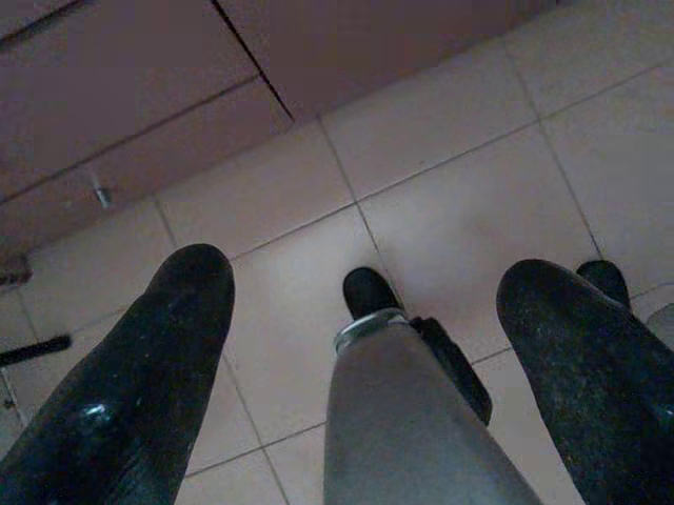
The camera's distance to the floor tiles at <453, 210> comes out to 24.8 inches.
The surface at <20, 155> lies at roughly 14.7 inches from the camera.
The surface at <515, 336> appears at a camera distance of 3.8 inches.
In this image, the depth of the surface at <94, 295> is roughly 26.4 inches.
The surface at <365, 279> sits 24.7 inches from the camera.
